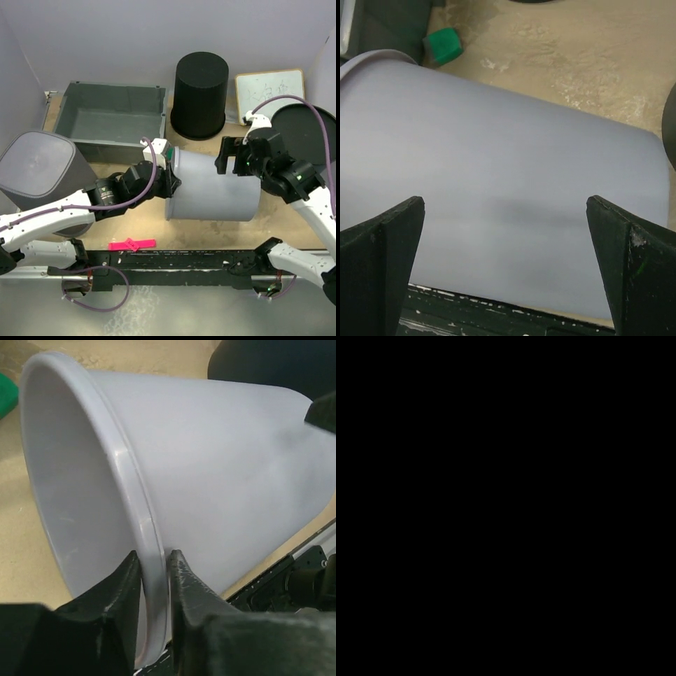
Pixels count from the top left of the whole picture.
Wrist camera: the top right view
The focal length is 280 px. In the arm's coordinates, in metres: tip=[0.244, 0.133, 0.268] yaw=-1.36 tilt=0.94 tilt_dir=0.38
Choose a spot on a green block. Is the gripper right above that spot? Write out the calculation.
Green block: at (443, 44)
Spot straight below the gripper: (522, 195)
Offset right in the picture ~ -0.146 m
Offset up in the picture ~ 0.211 m
Picture right, in the arm's axes = (cos(yaw), sin(yaw)) = (cos(-1.36), sin(-1.36)) = (0.209, -0.978)
Picture up, in the arm's axes = (-sin(yaw), cos(yaw)) = (0.978, 0.209)
Move = offset right * picture right + offset up * picture up = -0.146 * (0.209, -0.978) + 0.211 * (0.978, 0.209) = (0.176, 0.187) m
Goal = tip + move = (0.244, 0.133) + (0.176, 0.187) = (0.420, 0.320) m
Length of the move = sqrt(0.176**2 + 0.187**2) = 0.257 m
Lined up (within 0.02 m)? 0.257 >= 0.02, so no
